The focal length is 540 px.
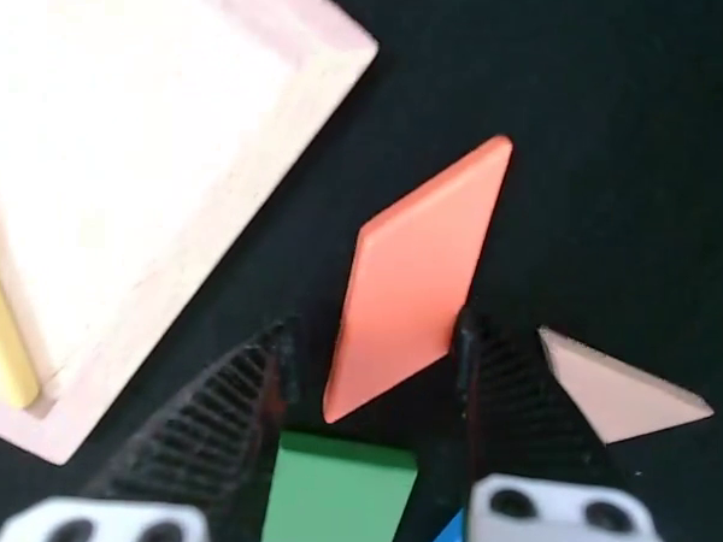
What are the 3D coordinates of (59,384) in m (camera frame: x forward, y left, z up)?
(0.129, 0.071, -0.027)

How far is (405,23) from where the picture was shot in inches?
4.18

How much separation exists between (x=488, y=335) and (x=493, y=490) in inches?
1.67

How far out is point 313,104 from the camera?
0.107 meters

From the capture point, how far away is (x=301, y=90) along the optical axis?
10.7 centimetres

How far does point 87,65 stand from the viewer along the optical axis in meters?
0.106

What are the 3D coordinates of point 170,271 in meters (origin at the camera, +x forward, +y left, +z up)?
(0.119, 0.042, 0.000)

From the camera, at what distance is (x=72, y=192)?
4.55 inches

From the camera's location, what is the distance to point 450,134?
0.375ft

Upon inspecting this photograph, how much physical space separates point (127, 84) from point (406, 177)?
59 millimetres

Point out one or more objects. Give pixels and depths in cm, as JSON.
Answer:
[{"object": "tan triangle", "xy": [613, 393], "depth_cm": 13.5}, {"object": "green square", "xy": [338, 495], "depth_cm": 14.2}, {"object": "orange parallelogram", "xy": [417, 277], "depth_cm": 12.3}]

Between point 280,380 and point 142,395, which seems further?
point 142,395

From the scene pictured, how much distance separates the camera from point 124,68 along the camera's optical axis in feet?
0.350

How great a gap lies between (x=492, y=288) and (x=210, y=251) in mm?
65

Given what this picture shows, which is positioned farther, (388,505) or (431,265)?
(388,505)

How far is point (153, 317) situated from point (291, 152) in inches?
1.89

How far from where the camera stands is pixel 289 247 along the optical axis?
0.123 metres

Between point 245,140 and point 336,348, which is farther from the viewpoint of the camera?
point 336,348
